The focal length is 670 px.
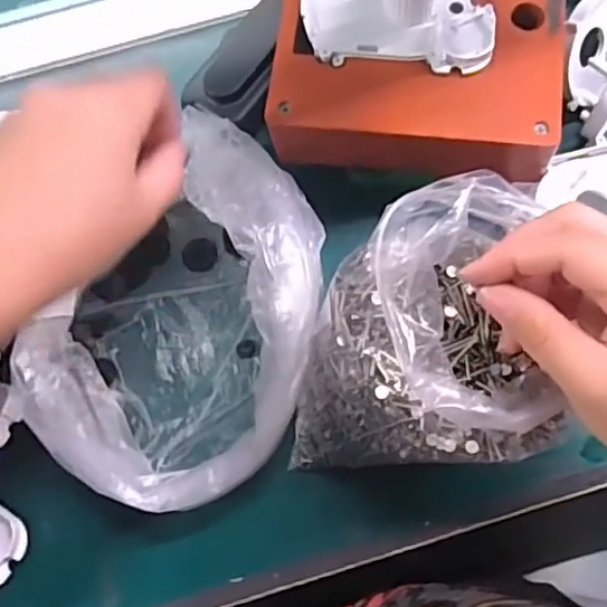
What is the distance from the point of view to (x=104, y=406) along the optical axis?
1.186 feet

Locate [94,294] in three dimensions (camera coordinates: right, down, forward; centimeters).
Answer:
(-12.2, -0.5, 41.1)

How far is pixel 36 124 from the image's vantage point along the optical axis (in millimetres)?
251

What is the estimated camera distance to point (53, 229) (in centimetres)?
25.0

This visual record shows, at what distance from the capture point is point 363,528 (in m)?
0.36

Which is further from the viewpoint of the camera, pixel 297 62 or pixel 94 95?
pixel 297 62

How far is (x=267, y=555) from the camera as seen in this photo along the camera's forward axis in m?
0.36

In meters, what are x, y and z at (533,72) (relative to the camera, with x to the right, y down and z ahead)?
(0.118, -0.119, 0.335)

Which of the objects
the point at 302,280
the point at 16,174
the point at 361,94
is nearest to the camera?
the point at 16,174

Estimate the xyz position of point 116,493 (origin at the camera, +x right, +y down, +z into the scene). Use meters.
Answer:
(-0.090, 0.093, 0.340)

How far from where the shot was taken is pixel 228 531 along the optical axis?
362 millimetres

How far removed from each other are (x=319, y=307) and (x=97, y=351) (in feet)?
0.47

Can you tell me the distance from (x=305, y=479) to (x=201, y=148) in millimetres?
186

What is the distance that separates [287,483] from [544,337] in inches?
7.13

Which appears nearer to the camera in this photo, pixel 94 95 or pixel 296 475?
pixel 94 95

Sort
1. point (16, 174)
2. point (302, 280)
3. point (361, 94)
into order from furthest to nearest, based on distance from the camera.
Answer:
point (361, 94) → point (302, 280) → point (16, 174)

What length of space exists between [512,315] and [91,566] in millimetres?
257

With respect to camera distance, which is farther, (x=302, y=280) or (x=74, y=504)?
(x=74, y=504)

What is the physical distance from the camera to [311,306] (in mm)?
319

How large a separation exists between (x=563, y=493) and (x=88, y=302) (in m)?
0.28

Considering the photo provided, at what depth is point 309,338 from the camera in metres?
0.32

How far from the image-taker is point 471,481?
349mm

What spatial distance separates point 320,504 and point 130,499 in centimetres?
9.8
